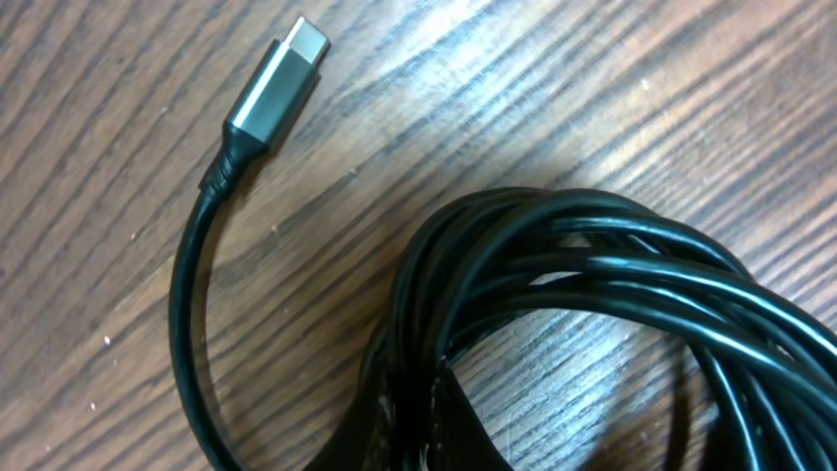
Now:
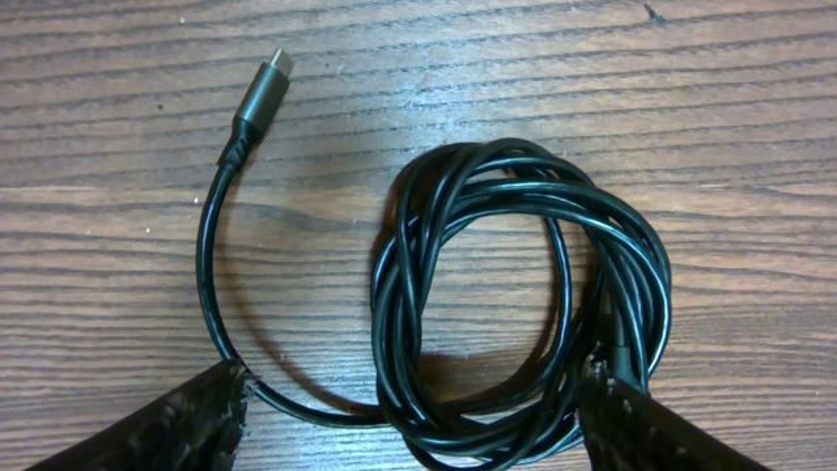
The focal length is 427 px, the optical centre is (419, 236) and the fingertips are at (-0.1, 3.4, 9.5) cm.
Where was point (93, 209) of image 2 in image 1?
[34, 423]
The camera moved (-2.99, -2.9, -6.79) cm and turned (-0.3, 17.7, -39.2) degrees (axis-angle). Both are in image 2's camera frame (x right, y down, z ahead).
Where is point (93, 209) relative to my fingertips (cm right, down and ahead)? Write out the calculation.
Match in image 1: (34, 423)
Lens distortion: small
Without the rotation = (34, 423) rotated by (0.3, -17.7, 39.2) degrees = (-367, 25)
Parallax in x = -367 − 93 = -460 px
Pixels from centre = -367 − 419 = -786 px
Depth = (focal length × move right − pixels from centre × move ahead) / parallax = (427 × (-2.99) − (-786) × (-6.79)) / (-460) = (-1276.73 − 5336.94) / (-460) = -6613.67 / (-460) = 14.4 cm
Right of the camera ≈ -11.2 cm
Down from the camera ≈ -0.9 cm
Offset = (right, down, depth) − fingertips = (-11.2, -0.9, 14.4) − (-0.1, 3.4, 9.5) = (-11.1, -4.3, 4.9) cm
Between the fingers? no
